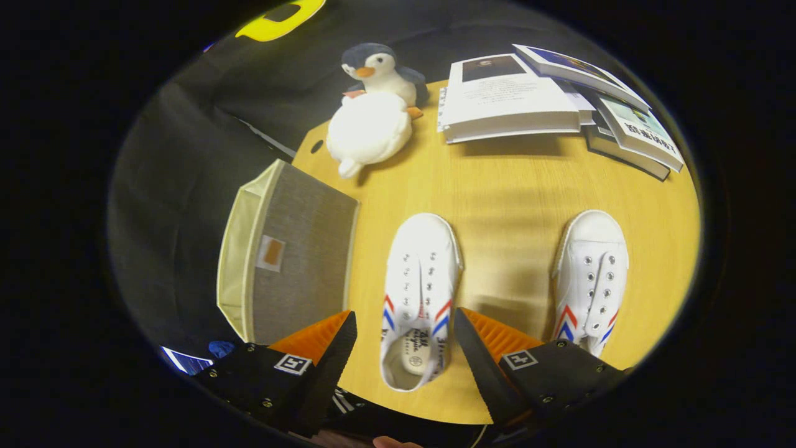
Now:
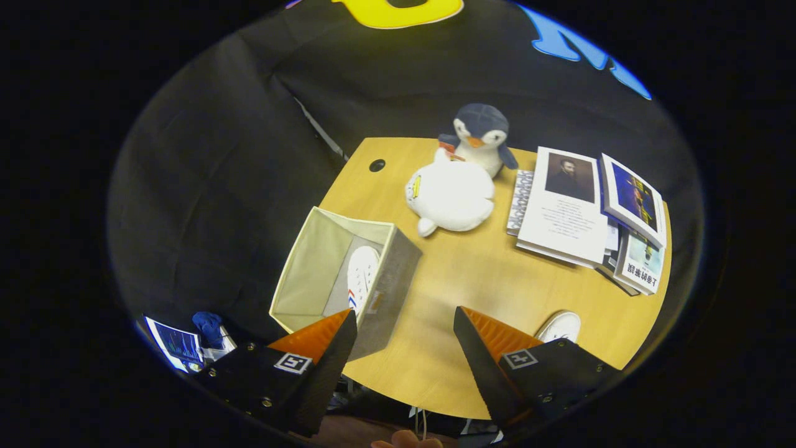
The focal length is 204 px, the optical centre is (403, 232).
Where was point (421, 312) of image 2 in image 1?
hidden
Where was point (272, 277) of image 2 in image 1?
hidden
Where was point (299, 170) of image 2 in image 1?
hidden
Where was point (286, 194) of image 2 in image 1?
hidden
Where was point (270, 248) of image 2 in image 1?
hidden
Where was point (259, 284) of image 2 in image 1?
hidden
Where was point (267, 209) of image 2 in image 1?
hidden
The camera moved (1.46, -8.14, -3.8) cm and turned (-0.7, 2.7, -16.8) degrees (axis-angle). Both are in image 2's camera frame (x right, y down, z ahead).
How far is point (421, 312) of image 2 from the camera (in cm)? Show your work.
Match in image 1: hidden, so can't triangulate
Estimated depth ≈ 39.7 cm
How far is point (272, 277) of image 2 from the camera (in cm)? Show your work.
Match in image 1: hidden, so can't triangulate
Estimated depth ≈ 90.1 cm
